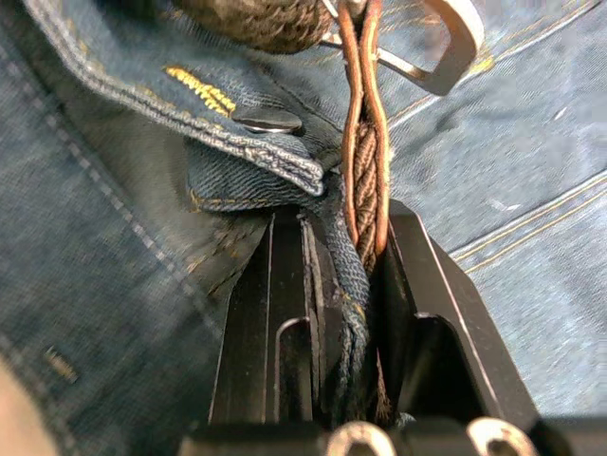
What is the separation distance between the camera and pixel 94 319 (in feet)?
0.30

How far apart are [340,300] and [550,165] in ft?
0.56

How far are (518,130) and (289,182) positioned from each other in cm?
15.0

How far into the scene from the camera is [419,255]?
68 millimetres

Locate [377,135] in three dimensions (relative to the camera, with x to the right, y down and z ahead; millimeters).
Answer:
(14, -16, 73)

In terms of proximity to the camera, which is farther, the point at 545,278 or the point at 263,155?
the point at 545,278

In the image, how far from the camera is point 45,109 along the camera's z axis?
101 mm

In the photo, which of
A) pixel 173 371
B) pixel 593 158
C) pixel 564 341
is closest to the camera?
pixel 173 371

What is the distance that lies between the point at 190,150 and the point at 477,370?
0.08m

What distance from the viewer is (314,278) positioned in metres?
0.07

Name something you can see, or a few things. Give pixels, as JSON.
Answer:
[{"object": "silver buckle", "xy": [446, 47]}]

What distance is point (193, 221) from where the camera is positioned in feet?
0.34

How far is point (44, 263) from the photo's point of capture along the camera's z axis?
0.305 feet

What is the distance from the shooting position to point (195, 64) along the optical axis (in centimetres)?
9.7

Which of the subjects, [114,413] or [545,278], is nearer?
[114,413]

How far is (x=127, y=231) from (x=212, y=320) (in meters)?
0.03

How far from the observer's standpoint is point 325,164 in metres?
0.08

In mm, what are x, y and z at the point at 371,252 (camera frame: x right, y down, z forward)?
(13, 6, 74)
